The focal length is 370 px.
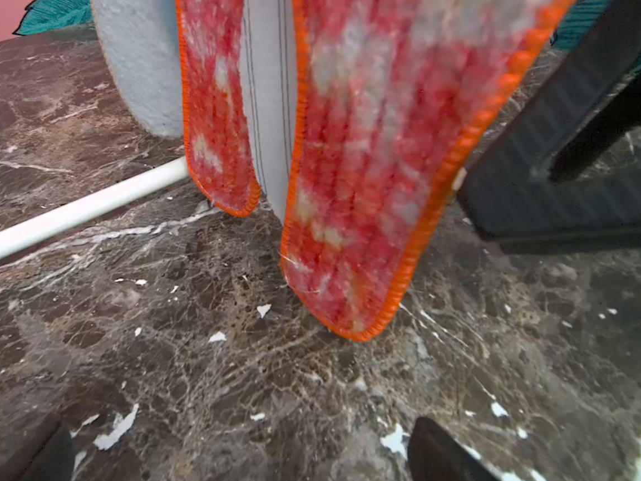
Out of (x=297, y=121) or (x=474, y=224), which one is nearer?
(x=474, y=224)

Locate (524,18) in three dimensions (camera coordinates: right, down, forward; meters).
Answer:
(0.037, -0.039, 0.079)

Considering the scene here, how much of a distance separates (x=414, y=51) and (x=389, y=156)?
0.027 meters

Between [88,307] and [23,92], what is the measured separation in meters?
0.255

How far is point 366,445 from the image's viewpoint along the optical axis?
16.7 cm

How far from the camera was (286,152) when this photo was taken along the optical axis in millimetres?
145

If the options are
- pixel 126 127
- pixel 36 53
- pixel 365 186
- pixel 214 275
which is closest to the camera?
pixel 365 186

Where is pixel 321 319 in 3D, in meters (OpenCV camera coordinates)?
(-0.001, 0.034, 0.181)

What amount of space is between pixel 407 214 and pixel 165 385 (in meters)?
0.126

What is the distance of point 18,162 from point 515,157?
307mm

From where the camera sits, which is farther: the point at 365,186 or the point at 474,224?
the point at 365,186

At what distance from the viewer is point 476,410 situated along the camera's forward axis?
0.613ft

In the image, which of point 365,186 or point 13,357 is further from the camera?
point 13,357

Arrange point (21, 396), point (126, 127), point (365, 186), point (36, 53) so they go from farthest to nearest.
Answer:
point (36, 53) → point (126, 127) → point (21, 396) → point (365, 186)

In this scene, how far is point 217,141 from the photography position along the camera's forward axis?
0.608 feet

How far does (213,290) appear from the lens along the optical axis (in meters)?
0.200

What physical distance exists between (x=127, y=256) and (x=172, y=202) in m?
0.050

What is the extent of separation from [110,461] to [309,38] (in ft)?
0.537

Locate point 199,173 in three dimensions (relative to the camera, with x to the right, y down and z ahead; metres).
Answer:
(-0.072, -0.037, 0.209)

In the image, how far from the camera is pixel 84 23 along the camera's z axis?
0.409m

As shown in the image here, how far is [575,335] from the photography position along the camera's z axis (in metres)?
0.223

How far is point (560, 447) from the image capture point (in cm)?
18.4

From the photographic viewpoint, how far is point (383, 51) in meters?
0.098
